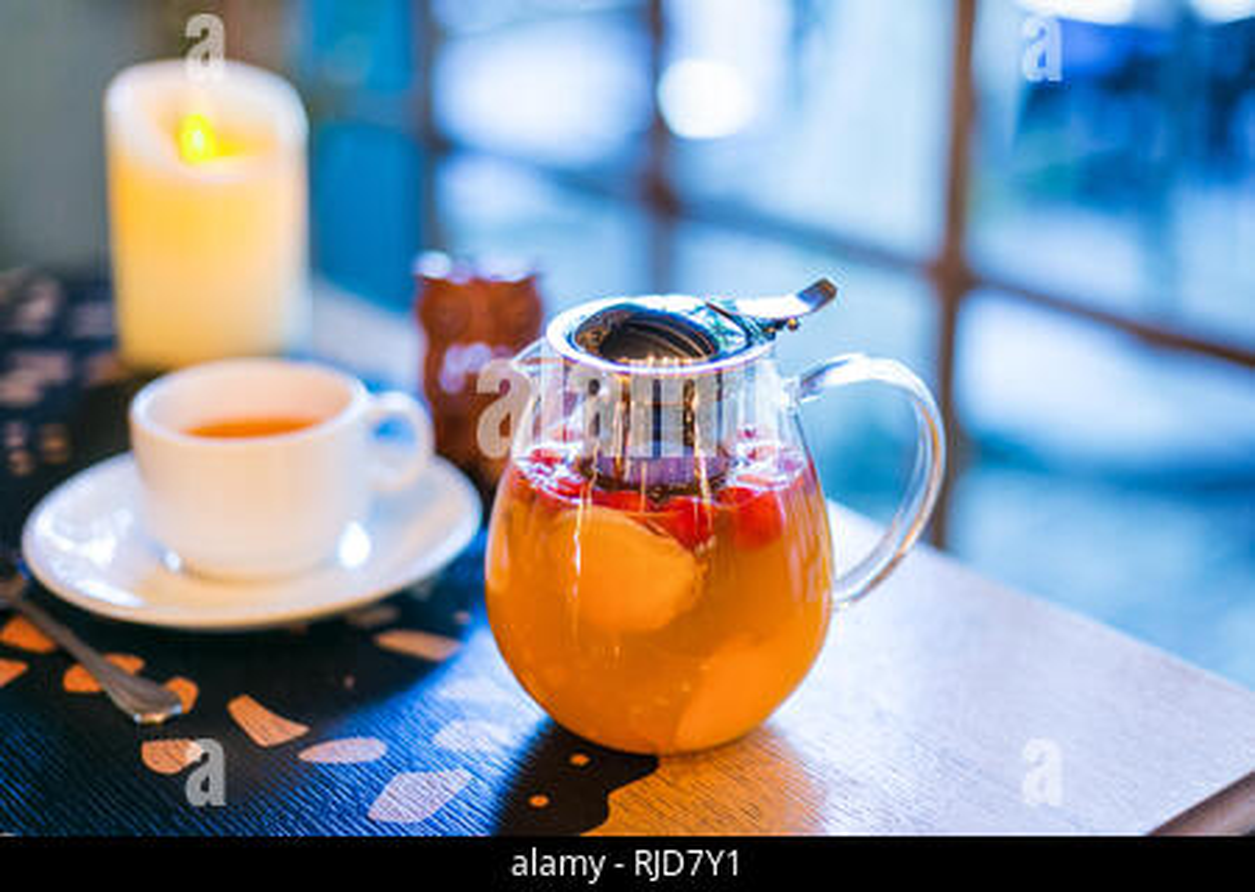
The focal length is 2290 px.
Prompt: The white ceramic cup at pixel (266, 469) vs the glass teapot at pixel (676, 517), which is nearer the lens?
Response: glass teapot

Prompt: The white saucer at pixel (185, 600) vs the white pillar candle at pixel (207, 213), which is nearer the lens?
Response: white saucer

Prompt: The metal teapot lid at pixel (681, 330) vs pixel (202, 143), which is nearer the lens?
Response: metal teapot lid at pixel (681, 330)

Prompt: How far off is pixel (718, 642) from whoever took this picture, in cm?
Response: 65.4

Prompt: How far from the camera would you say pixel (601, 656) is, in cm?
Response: 65.7

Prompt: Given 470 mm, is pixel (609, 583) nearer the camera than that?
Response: no

